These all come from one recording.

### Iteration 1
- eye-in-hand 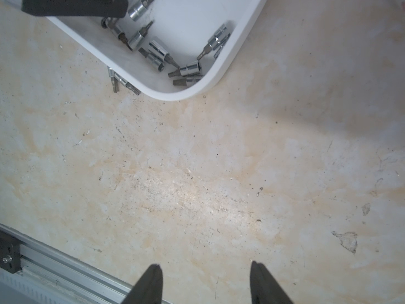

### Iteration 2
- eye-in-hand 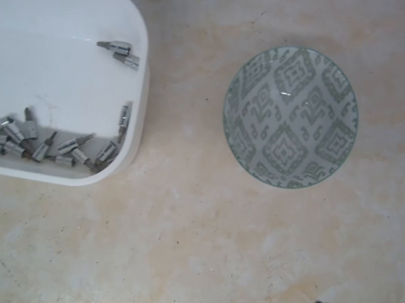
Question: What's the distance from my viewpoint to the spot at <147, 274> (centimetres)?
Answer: 24.6 centimeters

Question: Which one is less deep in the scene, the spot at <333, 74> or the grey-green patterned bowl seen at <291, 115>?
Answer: the spot at <333, 74>

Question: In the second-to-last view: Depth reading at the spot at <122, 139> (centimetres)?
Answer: 25.4 centimeters

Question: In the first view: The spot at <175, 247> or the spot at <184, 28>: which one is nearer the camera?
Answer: the spot at <184, 28>

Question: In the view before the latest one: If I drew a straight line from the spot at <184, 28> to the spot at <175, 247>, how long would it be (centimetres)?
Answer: 25.5 centimeters

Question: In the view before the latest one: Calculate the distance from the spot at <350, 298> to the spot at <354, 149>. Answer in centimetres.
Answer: 16.0 centimeters

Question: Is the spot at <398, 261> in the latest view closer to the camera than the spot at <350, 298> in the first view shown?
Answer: no

